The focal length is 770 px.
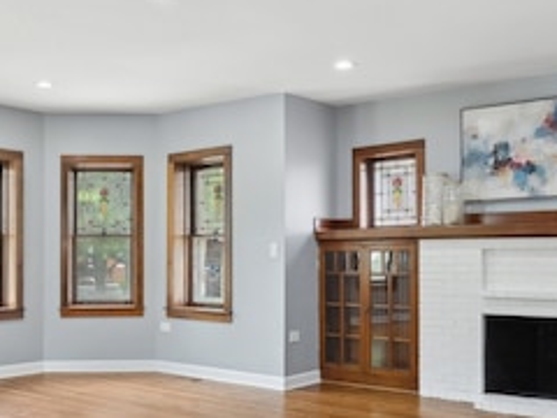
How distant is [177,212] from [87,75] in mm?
1943

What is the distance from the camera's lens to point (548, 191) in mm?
6430

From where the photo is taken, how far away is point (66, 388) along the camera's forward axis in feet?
21.8

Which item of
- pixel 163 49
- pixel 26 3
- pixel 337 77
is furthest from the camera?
pixel 337 77

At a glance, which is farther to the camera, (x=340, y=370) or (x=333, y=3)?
(x=340, y=370)

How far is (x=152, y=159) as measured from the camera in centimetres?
789

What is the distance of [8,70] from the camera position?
6068mm

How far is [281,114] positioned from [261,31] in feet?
6.26

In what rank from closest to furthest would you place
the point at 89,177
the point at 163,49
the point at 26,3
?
the point at 26,3, the point at 163,49, the point at 89,177

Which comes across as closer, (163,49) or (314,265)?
(163,49)

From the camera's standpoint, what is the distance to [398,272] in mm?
7021

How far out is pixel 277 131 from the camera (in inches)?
280

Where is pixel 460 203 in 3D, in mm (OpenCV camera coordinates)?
(1546, -33, 6774)

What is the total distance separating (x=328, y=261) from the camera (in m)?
7.44

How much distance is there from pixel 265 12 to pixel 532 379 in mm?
3533

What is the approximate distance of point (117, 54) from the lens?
567cm

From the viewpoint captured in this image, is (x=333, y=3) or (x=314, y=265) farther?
(x=314, y=265)

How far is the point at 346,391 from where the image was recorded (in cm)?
688

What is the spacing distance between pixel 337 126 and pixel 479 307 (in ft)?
7.74

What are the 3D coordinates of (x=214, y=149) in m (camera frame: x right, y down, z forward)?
(-0.63, -0.56, 7.51)

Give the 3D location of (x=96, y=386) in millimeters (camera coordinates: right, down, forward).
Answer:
(-1666, 1621, 6786)

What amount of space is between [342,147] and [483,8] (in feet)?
9.77

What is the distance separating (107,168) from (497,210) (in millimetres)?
3813
